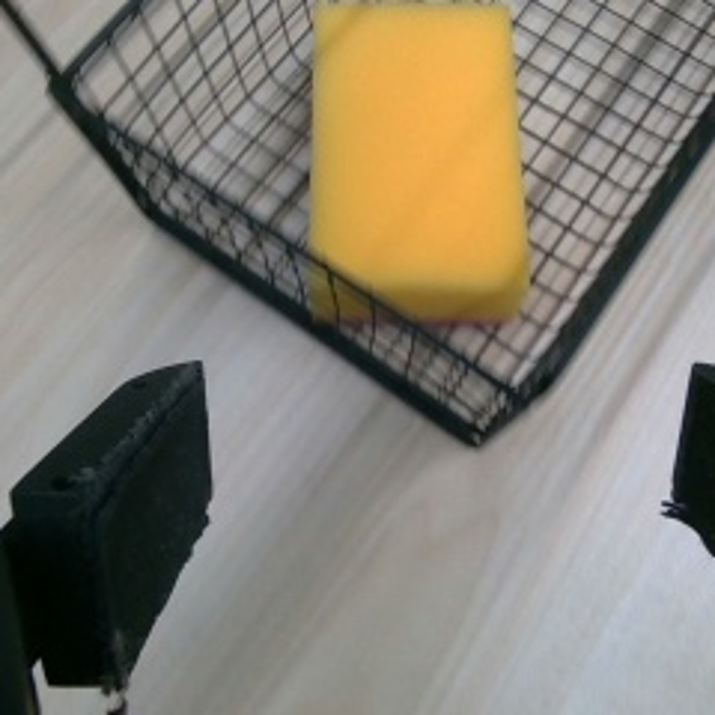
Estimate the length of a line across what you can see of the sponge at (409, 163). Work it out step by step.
Real size ≈ 6.7 cm
Opposite edges: (311, 163), (519, 163)
Apparent size = 519 - 311 = 208 px
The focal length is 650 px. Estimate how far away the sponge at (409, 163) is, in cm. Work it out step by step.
Distance from the camera = focal length × real size / apparent size = 650 × 6.7 / 208 = 20.9 cm
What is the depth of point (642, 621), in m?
0.21
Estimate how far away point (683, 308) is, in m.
0.23
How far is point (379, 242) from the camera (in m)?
0.20
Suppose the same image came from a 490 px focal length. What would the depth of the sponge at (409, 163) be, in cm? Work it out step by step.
Distance from the camera = focal length × real size / apparent size = 490 × 6.7 / 208 = 15.8 cm
